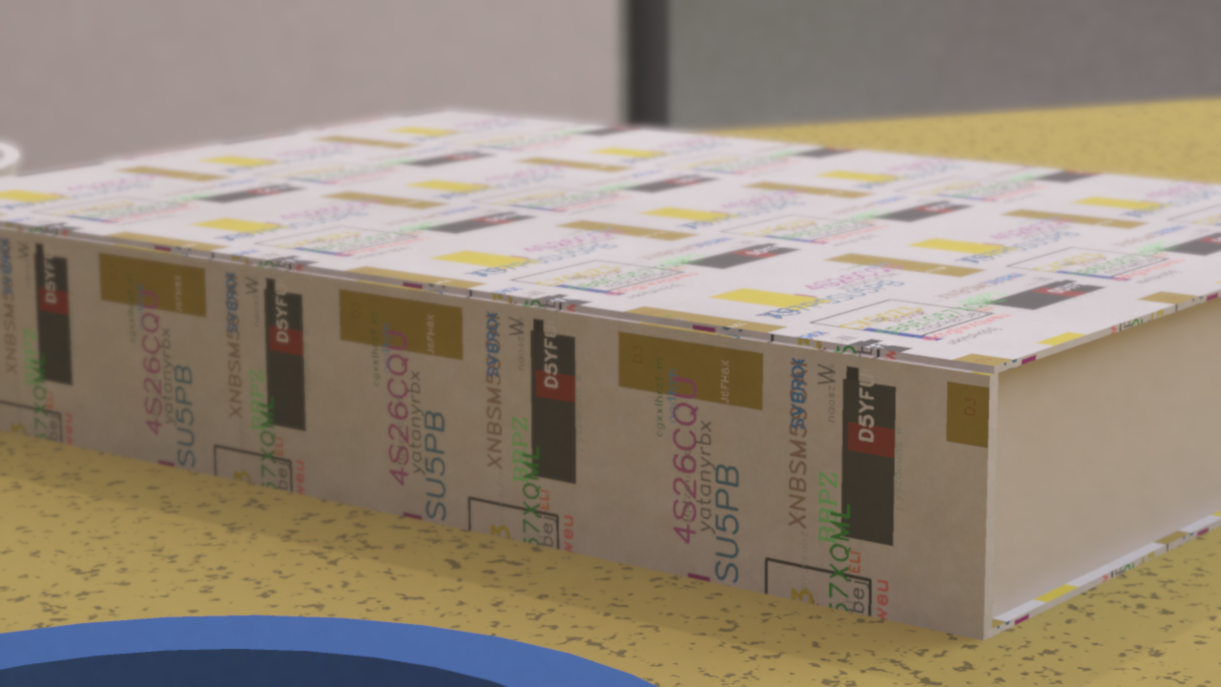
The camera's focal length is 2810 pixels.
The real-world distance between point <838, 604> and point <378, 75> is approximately 2926 mm.
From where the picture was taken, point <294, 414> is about 409 mm away.
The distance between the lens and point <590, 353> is 373 mm.
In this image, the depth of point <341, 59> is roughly 3251 mm.
